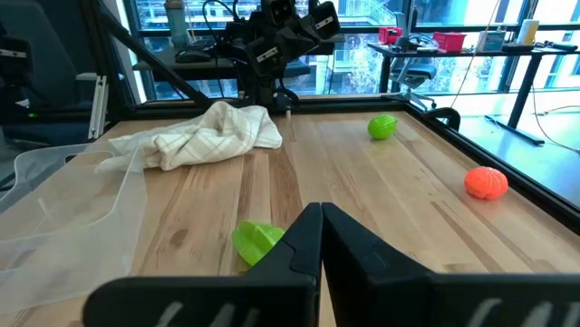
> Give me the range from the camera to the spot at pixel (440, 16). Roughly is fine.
136 in
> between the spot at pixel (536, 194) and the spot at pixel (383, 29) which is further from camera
The spot at pixel (383, 29)
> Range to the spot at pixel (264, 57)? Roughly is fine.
22 in
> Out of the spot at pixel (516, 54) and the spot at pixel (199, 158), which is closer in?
The spot at pixel (199, 158)
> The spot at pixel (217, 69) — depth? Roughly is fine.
42 in
